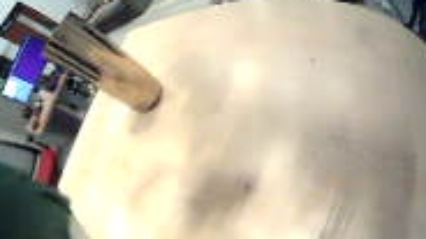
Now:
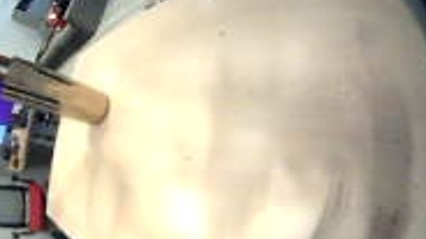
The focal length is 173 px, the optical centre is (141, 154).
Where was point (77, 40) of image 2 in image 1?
[123, 16]
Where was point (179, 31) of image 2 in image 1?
[262, 36]
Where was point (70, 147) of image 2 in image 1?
[102, 126]
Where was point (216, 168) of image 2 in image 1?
[278, 203]
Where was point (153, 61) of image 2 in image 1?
[227, 60]
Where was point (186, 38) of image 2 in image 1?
[270, 47]
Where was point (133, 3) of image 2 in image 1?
out of view
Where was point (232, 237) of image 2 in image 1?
out of view
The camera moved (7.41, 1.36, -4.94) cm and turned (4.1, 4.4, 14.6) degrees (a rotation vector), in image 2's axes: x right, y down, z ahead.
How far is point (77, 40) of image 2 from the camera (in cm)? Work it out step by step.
Match in image 1: (123, 16)
Lens distortion: too large to triangulate
Estimated depth ≈ 247.1 cm
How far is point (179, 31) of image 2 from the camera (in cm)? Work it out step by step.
Match in image 1: (262, 36)
Lens distortion: too large to triangulate
Estimated depth ≈ 35.8 cm
